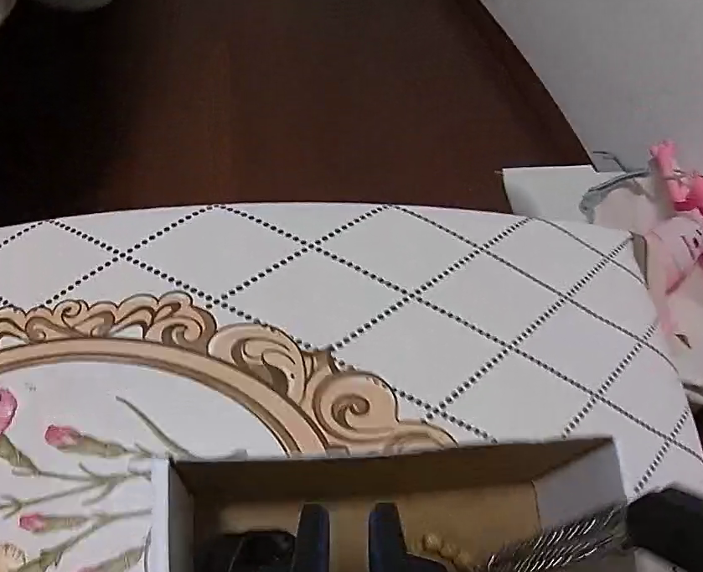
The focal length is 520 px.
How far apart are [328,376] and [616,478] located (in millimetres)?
143

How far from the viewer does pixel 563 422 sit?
26.0cm

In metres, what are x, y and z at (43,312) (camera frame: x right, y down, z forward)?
(-0.162, 0.008, 0.238)

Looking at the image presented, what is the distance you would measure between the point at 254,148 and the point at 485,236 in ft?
2.384

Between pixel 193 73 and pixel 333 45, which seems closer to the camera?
pixel 193 73

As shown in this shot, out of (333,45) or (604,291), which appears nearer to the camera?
(604,291)

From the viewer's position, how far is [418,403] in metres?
0.250

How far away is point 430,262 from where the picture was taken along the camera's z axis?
11.81 inches

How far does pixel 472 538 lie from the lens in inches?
8.42

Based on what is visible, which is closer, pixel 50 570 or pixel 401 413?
pixel 50 570

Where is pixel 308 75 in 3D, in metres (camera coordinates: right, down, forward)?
(-0.094, -0.489, 1.113)

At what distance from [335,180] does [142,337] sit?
740mm

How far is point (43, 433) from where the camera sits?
0.206 metres

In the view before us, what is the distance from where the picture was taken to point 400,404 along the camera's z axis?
248 mm

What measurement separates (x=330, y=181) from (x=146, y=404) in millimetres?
762

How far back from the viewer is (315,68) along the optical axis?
44.61 inches

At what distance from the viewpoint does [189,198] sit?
2.835 ft

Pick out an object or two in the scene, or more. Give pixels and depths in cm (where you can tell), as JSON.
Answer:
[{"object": "tablecloth", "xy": [423, 318], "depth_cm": 27.8}, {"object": "silver chain", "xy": [557, 544]}, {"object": "beaded gold necklace", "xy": [448, 553]}, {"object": "black band", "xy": [247, 553]}, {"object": "white cardboard box", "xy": [578, 486], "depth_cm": 20.1}]
